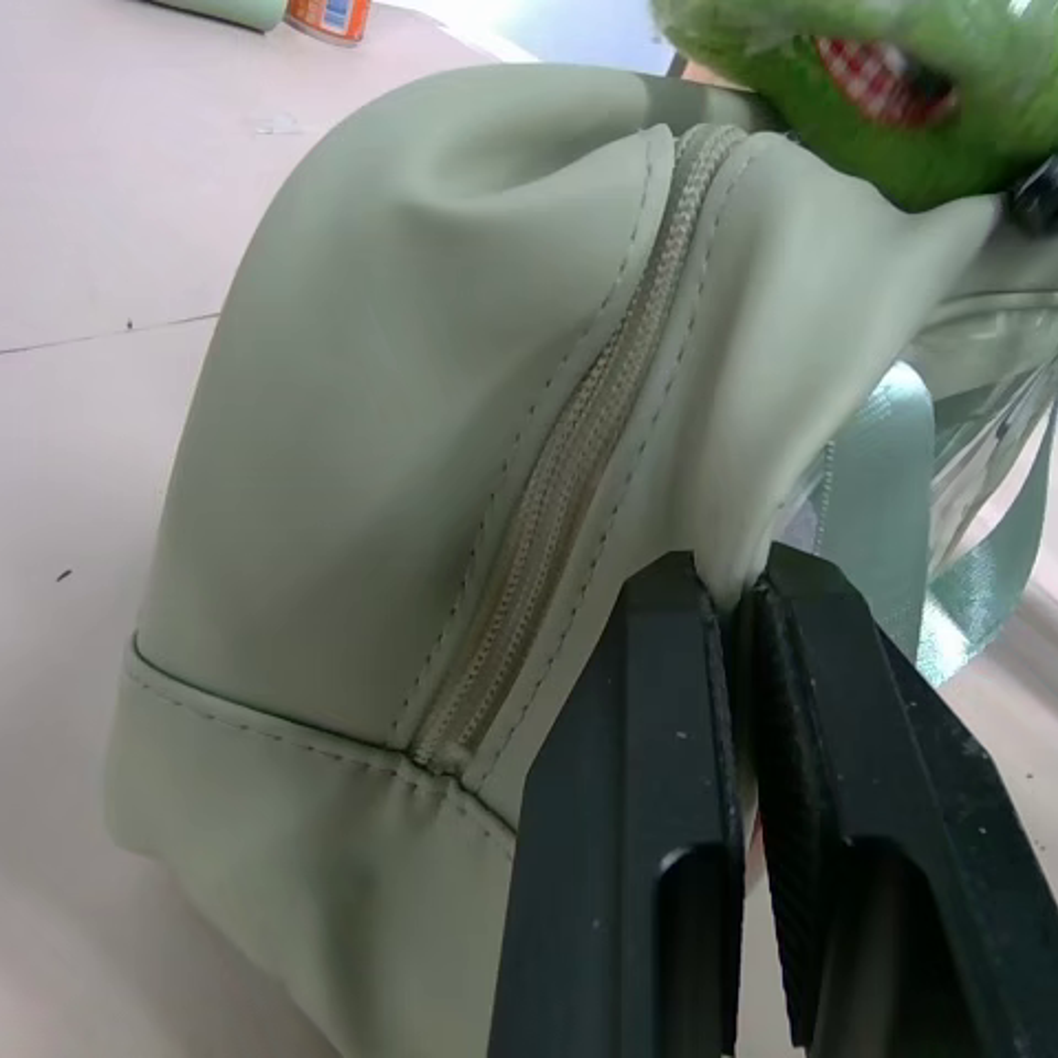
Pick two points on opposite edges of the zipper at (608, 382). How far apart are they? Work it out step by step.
Physical span: about 9.1 cm
Endpoints: (438, 769), (721, 128)
Span in pixels = sqrt((721 - 438)^2 + (769 - 128)^2) = 701 px
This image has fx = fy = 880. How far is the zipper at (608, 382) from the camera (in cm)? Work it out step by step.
Distance = focal length * physical span / span in pixels = 880 * 9.1 / 701 = 11.4 cm
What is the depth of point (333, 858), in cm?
11.9
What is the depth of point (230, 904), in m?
0.12
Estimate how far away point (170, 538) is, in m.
0.12
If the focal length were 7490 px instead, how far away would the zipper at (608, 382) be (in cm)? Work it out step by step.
Distance = focal length * physical span / span in pixels = 7490 * 9.1 / 701 = 97.2 cm
